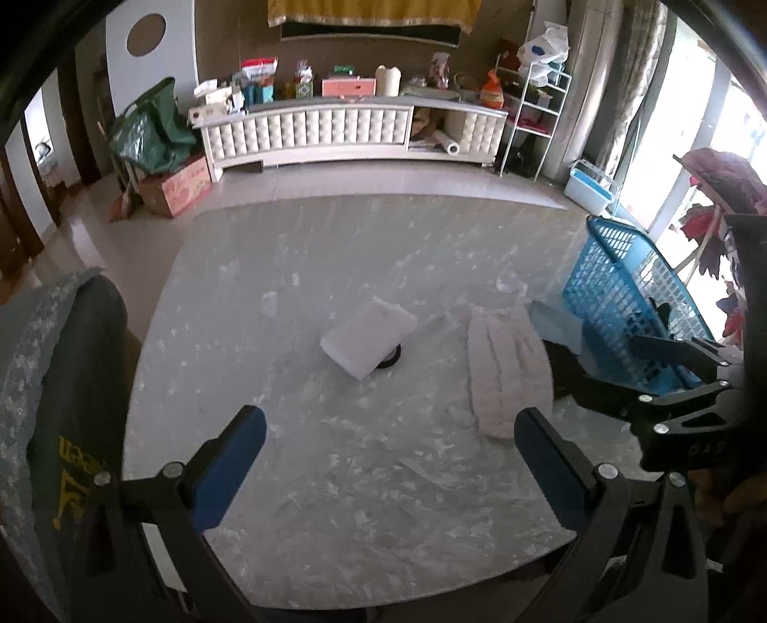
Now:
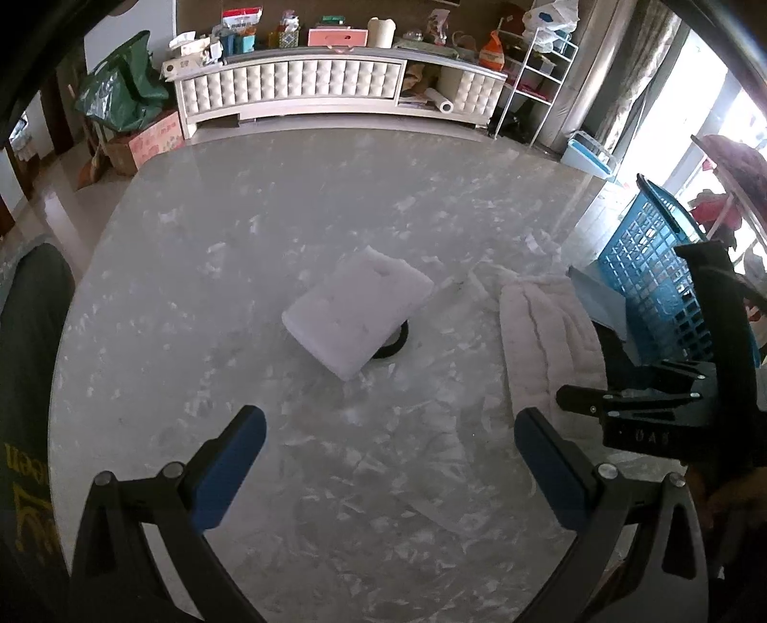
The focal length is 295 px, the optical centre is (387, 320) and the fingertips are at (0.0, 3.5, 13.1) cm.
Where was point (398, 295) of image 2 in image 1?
[394, 328]
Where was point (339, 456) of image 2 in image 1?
[353, 429]
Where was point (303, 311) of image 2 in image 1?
[333, 339]
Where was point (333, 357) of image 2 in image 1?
[353, 366]
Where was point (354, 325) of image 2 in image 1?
[365, 347]
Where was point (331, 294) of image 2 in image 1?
[351, 326]
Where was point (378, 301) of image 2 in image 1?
[380, 332]
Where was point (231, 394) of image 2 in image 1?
[286, 391]
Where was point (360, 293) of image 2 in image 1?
[369, 327]
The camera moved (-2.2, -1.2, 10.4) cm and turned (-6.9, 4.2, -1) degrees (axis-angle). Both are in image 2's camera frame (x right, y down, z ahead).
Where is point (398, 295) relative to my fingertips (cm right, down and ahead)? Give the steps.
Same point in image 1: (394, 328)
Lens distortion: small
Corrected for the turn = (394, 328) rotated by (6.9, -4.2, 1) degrees = (372, 292)
Parallax in x = 372 - 398 = -26 px
Pixels from centre = 372 - 387 = -15 px
Depth = (focal length * move right - pixels from centre * move ahead) / parallax = (295 * (-2.2) - (-15) * 10.4) / (-26) = (-649 - (-156)) / (-26) = -493 / (-26) = 19.0 cm
Right of the camera = (x - centre x) * depth / focal length = (398 - 387) * 19.0 / 295 = 0.7 cm
Down from the camera = (y - centre y) * depth / focal length = (295 - 320) * 19.0 / 295 = -1.6 cm
Offset = (right, down, depth) - fingertips = (0.7, -1.6, 19.0) - (0.0, 3.5, 13.1) = (0.7, -5.1, 5.9) cm
Between the fingers? no
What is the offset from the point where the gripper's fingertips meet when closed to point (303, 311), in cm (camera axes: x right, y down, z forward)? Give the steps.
Same point in image 1: (333, 339)
Lens distortion: too large to triangulate
Depth ≈ 17.1 cm
Right of the camera = (x - centre x) * depth / focal length = (303 - 387) * 17.1 / 295 = -4.9 cm
Down from the camera = (y - centre y) * depth / focal length = (311 - 320) * 17.1 / 295 = -0.5 cm
Offset = (right, down, depth) - fingertips = (-4.9, -0.5, 17.1) - (0.0, 3.5, 13.1) = (-4.9, -4.0, 4.0) cm
Between the fingers? no
